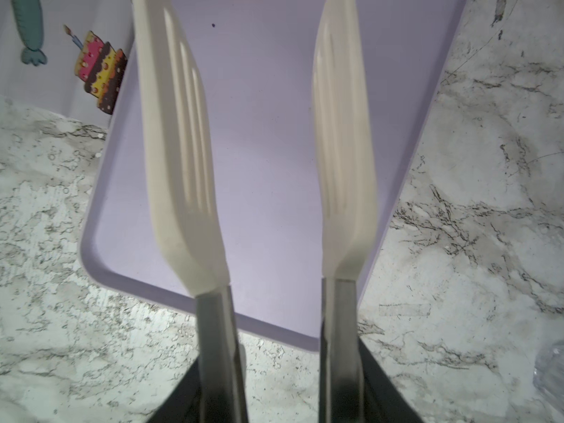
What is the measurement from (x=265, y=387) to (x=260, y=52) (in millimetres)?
315

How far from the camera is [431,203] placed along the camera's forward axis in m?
0.243

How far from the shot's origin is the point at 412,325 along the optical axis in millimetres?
257

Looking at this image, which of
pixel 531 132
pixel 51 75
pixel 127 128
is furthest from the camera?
pixel 531 132

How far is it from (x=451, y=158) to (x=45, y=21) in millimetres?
327

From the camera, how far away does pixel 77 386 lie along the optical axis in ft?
0.814

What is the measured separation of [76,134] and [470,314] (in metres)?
0.435

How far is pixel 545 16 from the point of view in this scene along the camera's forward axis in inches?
8.93

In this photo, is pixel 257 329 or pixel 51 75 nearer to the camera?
pixel 51 75

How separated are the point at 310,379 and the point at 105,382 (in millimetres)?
209

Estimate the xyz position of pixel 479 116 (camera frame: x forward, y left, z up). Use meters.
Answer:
(0.235, -0.202, 0.091)

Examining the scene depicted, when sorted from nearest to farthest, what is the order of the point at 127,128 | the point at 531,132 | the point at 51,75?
the point at 51,75 < the point at 127,128 < the point at 531,132

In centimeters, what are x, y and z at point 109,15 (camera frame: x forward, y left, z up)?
(17.2, 12.6, 13.5)

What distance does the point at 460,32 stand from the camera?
0.737ft

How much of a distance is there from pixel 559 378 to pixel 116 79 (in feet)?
1.716

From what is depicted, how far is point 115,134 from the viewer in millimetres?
214

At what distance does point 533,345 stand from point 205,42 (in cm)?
45.9

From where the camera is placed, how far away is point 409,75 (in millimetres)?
223

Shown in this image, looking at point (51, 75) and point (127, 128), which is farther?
point (127, 128)

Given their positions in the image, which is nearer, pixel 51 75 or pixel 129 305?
pixel 51 75

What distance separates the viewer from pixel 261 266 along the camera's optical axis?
9.39 inches

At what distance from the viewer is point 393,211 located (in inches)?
8.91

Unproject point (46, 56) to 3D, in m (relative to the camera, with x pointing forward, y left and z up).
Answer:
(0.137, 0.136, 0.084)
